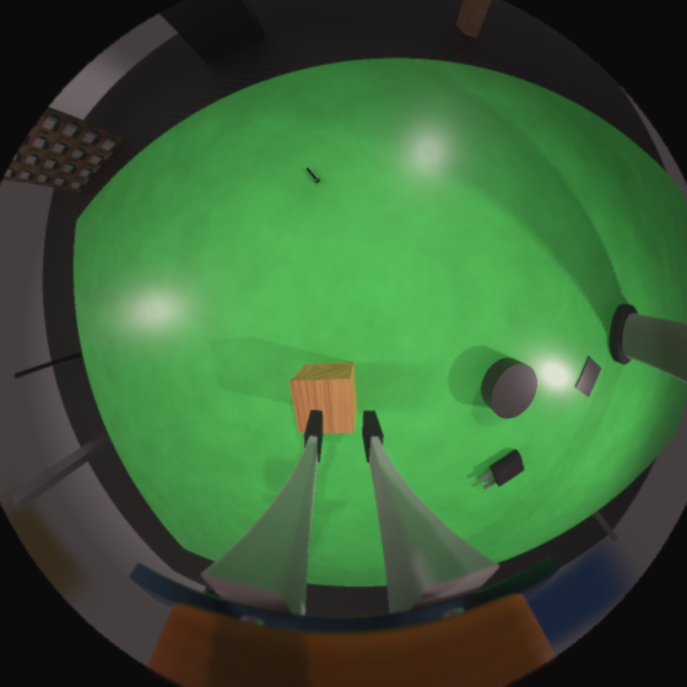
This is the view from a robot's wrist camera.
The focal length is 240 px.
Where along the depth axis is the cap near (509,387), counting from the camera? Close to 18 cm.
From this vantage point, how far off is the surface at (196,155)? About 19 cm.
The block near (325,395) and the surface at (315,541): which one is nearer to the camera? Going with the block near (325,395).
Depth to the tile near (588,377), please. 19 cm.
